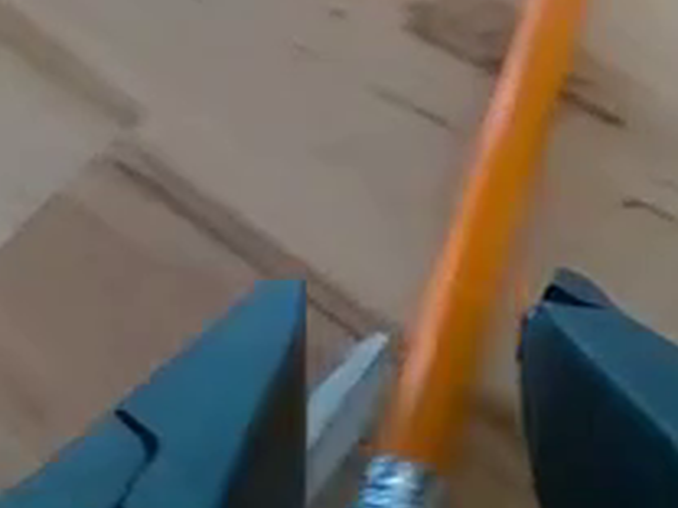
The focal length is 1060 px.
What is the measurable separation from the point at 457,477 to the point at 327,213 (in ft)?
0.109

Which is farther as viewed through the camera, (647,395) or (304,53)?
(304,53)

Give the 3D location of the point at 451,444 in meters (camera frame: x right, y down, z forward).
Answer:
(0.012, 0.020, 0.114)

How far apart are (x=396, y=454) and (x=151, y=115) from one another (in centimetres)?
5.1

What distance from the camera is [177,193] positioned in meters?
0.125

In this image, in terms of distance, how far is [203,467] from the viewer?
6.8cm

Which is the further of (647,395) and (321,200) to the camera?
(321,200)

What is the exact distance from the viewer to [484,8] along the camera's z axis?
13.9 cm

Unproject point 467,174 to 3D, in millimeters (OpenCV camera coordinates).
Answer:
(15, -10, 127)

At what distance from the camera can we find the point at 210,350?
8.7 cm

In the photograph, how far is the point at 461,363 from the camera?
0.116 metres

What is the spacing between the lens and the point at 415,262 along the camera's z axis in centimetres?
12.3

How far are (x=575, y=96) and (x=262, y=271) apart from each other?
46mm

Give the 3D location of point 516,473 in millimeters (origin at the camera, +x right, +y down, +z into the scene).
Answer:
(18, 22, 113)

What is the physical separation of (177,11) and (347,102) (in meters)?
0.026

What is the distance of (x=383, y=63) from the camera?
134 millimetres

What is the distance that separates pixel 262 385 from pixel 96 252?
0.048 m

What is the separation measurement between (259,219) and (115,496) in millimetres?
63

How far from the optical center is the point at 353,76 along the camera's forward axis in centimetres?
13.3

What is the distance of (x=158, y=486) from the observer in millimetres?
65
